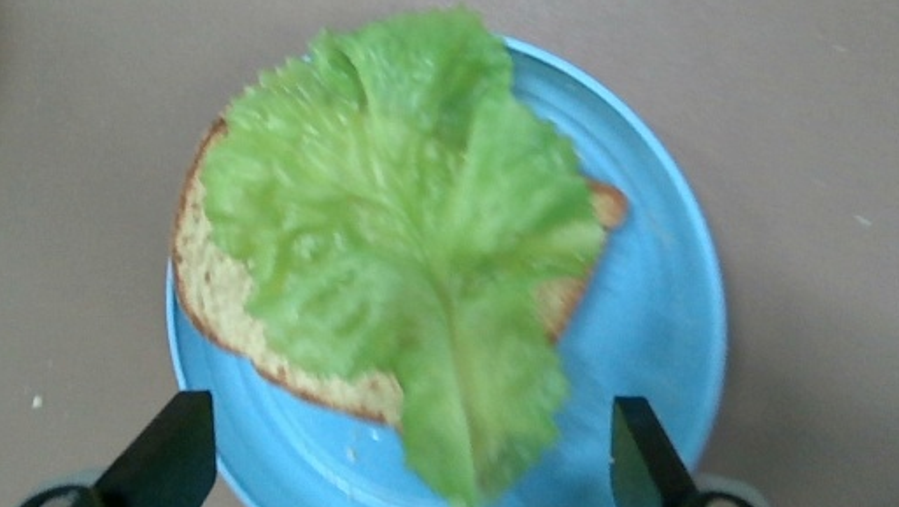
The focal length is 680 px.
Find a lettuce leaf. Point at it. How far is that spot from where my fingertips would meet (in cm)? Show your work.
Where the fingertips would meet: at (418, 411), depth ≈ 16.4 cm
Lettuce leaf: at (398, 206), depth ≈ 20.8 cm
Ahead = object depth - fingertip depth = 20.8 - 16.4 = 4.4 cm
Right of the fingertips ≈ -0.9 cm
Down from the fingertips ≈ -4.7 cm
Total distance = sqrt(ahead^2 + right^2 + down^2) = sqrt(4.4^2 + (-0.9)^2 + (-4.7)^2) = 6.5 cm
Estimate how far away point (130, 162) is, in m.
0.283
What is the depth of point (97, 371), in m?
0.285
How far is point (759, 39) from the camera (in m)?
0.228
